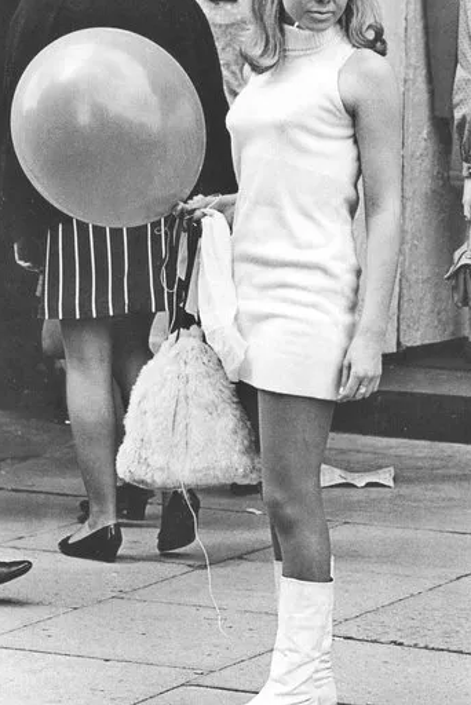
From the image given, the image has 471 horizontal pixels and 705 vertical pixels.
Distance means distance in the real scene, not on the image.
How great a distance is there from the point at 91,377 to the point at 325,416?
263 centimetres

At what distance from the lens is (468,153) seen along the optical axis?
1066 centimetres

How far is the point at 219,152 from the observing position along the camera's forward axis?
9279mm

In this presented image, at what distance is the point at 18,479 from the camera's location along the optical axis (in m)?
11.3

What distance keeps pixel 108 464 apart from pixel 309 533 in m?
2.65

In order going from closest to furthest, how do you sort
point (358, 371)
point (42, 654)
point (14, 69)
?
point (358, 371), point (42, 654), point (14, 69)

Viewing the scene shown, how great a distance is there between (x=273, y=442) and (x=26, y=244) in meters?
2.77

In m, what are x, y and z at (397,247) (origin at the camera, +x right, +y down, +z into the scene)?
(0.36, -0.23, 6.72)

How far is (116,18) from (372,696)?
267cm

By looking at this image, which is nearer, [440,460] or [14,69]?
[14,69]

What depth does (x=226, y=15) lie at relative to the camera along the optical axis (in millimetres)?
10430

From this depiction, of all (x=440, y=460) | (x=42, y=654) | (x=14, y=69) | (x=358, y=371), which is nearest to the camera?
(x=358, y=371)

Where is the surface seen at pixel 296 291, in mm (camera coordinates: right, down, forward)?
(133, -133, 6650)

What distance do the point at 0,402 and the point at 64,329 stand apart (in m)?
3.93

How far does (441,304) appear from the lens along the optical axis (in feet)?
43.8

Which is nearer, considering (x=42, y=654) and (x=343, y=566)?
(x=42, y=654)

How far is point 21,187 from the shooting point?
9.27 m

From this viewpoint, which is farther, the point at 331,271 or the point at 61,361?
the point at 61,361

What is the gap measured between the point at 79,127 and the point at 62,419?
5592 mm

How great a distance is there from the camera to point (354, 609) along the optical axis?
8382 millimetres

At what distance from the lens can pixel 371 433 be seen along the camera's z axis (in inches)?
491

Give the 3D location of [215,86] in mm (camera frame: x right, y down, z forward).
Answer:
(-61, -813, 9318)

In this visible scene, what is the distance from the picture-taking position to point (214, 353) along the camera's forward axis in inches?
283
